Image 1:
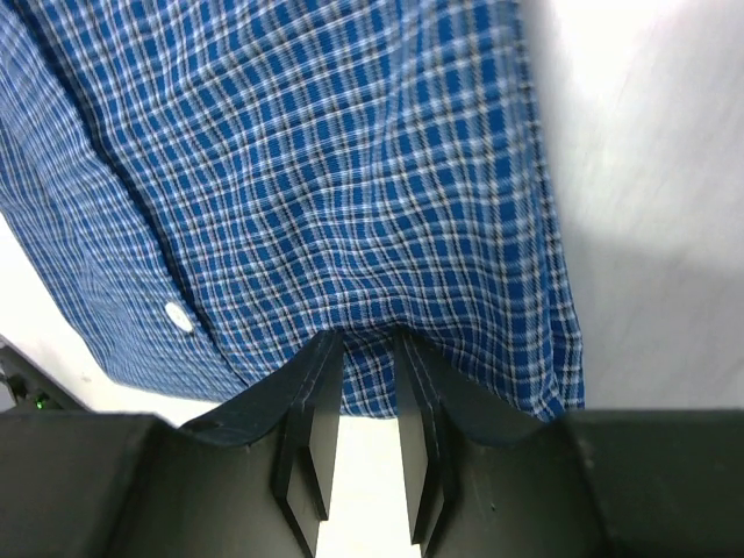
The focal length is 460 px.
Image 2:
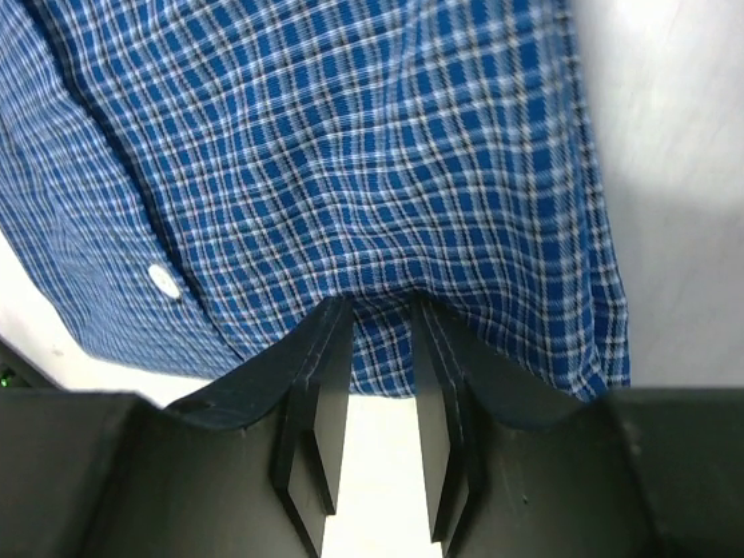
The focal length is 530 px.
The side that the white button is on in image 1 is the left.
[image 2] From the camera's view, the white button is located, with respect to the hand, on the left.
